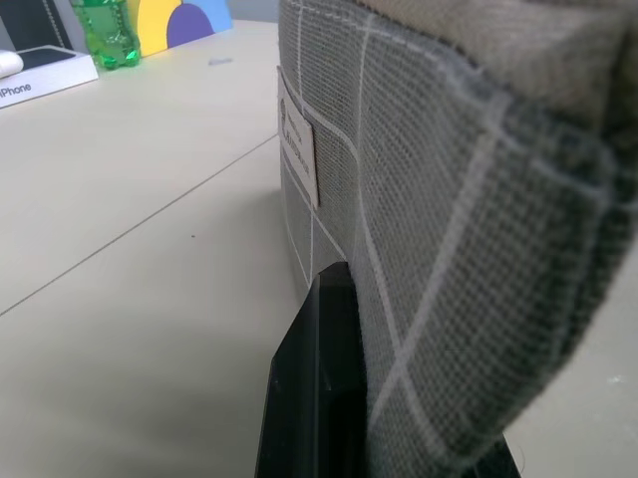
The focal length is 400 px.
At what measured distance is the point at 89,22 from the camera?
0.45 metres

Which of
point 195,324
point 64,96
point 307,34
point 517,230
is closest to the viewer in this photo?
point 517,230

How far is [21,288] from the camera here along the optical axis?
0.605 feet

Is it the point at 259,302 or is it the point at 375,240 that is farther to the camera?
the point at 259,302

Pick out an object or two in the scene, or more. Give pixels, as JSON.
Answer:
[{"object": "grid pouch", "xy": [448, 200]}]

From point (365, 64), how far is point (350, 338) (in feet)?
0.15

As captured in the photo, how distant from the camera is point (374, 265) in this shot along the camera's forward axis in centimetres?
6.2

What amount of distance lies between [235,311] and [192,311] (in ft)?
0.06

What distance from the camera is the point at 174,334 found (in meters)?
0.15

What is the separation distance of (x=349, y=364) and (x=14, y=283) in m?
0.20

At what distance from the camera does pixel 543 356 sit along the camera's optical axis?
42 mm

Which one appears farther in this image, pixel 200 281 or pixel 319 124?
pixel 200 281

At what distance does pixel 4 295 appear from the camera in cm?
18.1

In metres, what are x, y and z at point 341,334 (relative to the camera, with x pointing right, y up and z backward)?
(0.004, -0.015, -0.064)

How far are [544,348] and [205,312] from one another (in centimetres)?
14.0

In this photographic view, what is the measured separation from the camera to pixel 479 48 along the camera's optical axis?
1.77 inches

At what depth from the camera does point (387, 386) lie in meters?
0.06

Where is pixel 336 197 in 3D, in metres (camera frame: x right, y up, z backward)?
(0.004, 0.010, -0.094)
